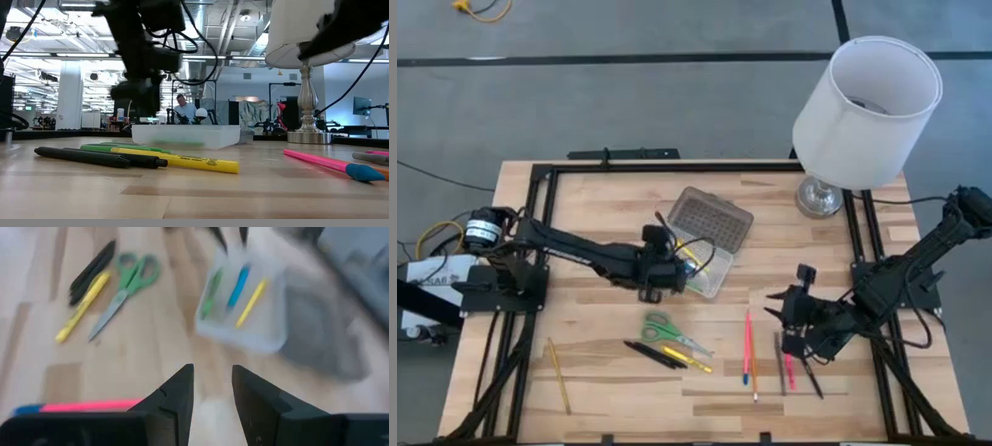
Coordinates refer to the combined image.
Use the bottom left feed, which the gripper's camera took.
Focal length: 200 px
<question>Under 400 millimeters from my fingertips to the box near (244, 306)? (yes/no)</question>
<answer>yes</answer>
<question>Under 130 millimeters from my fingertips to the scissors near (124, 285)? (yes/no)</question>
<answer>no</answer>
